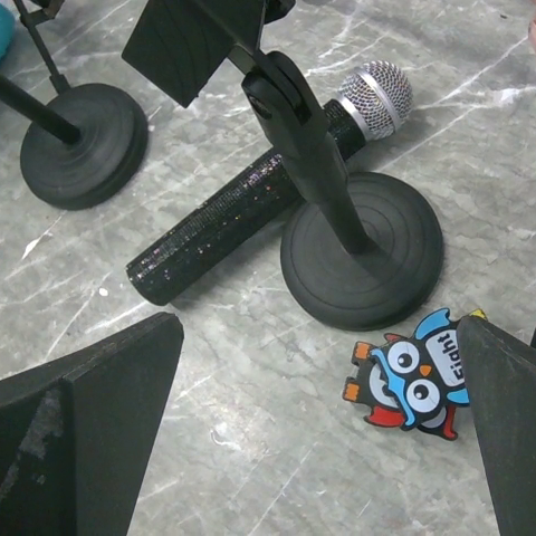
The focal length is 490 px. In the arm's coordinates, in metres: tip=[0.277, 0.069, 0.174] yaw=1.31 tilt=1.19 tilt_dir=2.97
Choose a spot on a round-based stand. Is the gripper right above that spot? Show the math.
Round-based stand: pixel (359, 290)
Spot straight below the gripper: (377, 370)
Gap right in the picture: about -0.014 m
Gap up in the picture: about 0.053 m
Picture right, in the arm's axes = (cos(yaw), sin(yaw)) = (cos(1.31), sin(1.31)) = (0.258, 0.966)
Picture up, in the arm's axes = (-sin(yaw), cos(yaw)) = (-0.966, 0.258)
Move = gap right * picture right + gap up * picture up = -0.014 * (0.258, 0.966) + 0.053 * (-0.966, 0.258) = (-0.055, 0.000) m
New position = tip + move = (0.277, 0.069) + (-0.055, 0.000) = (0.222, 0.069) m
Distance to move = sqrt((-0.055)^2 + 0.000^2) = 0.055 m
Lined up (within 0.02 m)? 0.055 >= 0.02, so no
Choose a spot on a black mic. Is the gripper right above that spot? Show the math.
Black mic: pixel (369, 111)
Spot straight below the gripper: (377, 370)
Gap right in the picture: about 0.000 m
Gap up in the picture: about 0.164 m
Picture right, in the arm's axes = (cos(yaw), sin(yaw)) = (cos(1.31), sin(1.31)) = (0.258, 0.966)
Picture up, in the arm's axes = (-sin(yaw), cos(yaw)) = (-0.966, 0.258)
Move = gap right * picture right + gap up * picture up = 0.000 * (0.258, 0.966) + 0.164 * (-0.966, 0.258) = (-0.158, 0.042) m
New position = tip + move = (0.277, 0.069) + (-0.158, 0.042) = (0.119, 0.111) m
Distance to move = sqrt((-0.158)^2 + 0.042^2) = 0.163 m
Lined up (within 0.02 m)? 0.163 >= 0.02, so no
